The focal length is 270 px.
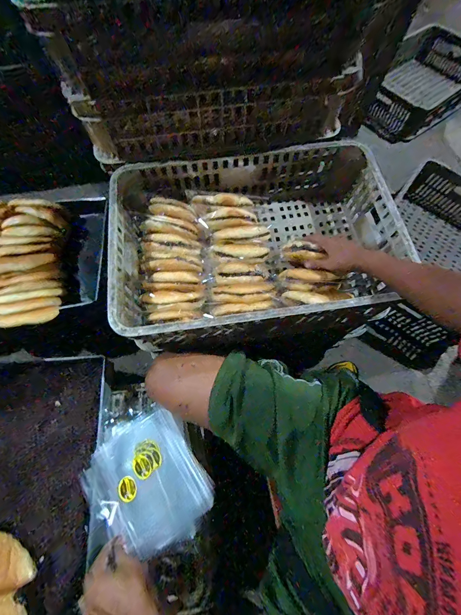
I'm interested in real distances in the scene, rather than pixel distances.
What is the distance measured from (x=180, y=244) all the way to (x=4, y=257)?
543 mm

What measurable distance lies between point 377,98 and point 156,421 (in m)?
1.503

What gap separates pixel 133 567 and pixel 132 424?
220mm

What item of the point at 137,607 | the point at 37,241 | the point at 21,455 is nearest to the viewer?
the point at 137,607

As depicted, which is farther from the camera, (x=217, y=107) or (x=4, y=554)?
(x=217, y=107)

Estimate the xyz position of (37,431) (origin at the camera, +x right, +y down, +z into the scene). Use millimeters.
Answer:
(-392, 253, 550)

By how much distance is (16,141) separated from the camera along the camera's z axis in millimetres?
1038

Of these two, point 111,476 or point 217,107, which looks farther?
point 217,107

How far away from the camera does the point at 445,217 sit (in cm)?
105.8

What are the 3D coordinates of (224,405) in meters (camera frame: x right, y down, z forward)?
(-0.012, 0.182, 0.503)

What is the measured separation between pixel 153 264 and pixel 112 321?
172 millimetres

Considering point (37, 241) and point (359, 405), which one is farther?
point (37, 241)

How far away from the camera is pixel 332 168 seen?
69.4cm

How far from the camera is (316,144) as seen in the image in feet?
2.140

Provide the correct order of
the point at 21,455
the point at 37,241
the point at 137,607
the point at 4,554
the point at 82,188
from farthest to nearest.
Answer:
the point at 82,188 → the point at 37,241 → the point at 21,455 → the point at 4,554 → the point at 137,607

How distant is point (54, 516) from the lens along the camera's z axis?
500mm

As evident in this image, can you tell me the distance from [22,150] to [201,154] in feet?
2.945

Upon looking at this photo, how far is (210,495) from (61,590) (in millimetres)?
280

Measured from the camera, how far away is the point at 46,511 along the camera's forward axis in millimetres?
498

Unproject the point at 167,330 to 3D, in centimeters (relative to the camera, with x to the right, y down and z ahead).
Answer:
(-11.3, 4.0, 48.5)

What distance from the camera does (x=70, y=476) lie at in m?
0.539

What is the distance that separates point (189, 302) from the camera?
0.587 m

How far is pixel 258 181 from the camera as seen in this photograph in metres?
0.698
